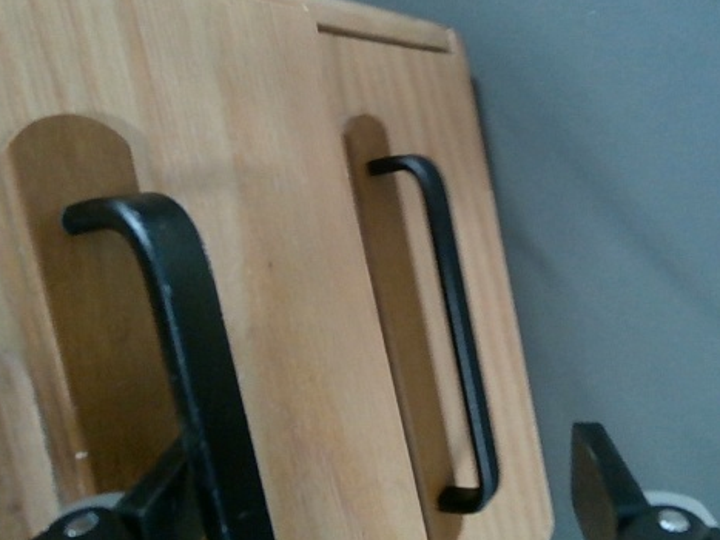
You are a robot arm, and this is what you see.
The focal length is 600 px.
Tell me the distance from the camera to the handle at <457, 499>. In mm, please. A rough figure will do. Number only. Answer: 275
Does the handle at <457, 499> lie left or right of the jaws? Answer: right
To get the handle at <457, 499> straight ahead of the gripper, up or down in its camera view? Answer: down
